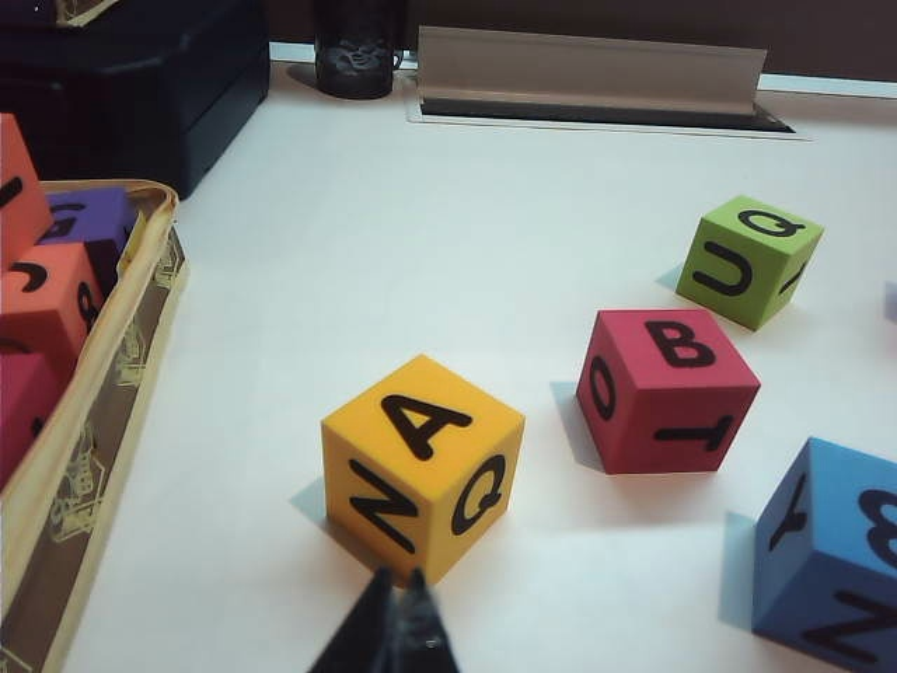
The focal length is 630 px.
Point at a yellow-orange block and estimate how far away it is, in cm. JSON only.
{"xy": [422, 464], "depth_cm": 19.8}
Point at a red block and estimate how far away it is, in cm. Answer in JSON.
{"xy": [666, 389], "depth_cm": 23.9}
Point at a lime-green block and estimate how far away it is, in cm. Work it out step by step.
Position in the image: (746, 258)
Edge pixels: (696, 233), (797, 284)
Apparent size = √((797 - 696)² + (284 - 233)²) = 113 px
Actual size ≈ 6.5 cm
Distance from the camera = focal length · actual size / apparent size = 630 · 6.5 / 113 = 36.2 cm
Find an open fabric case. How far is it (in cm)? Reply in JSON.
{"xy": [84, 407], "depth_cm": 20.9}
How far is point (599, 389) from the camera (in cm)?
27.6
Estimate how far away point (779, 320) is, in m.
0.371
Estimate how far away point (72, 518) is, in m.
0.210
